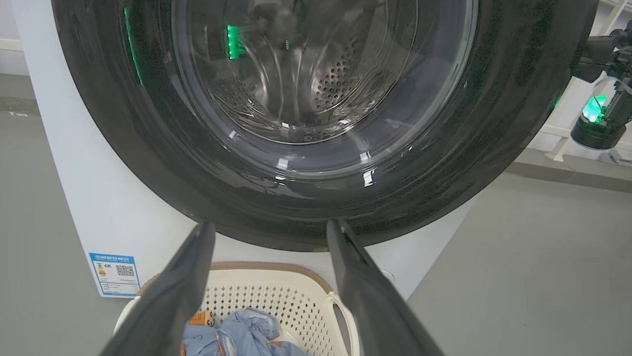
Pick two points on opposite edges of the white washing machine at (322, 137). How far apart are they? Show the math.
True size ≈ 53.5 cm
Edges: (47, 137), (532, 137)
Size in pixels = 532 − 47 = 485 px
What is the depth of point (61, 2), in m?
0.227
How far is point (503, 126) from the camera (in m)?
0.300
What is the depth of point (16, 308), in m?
0.456
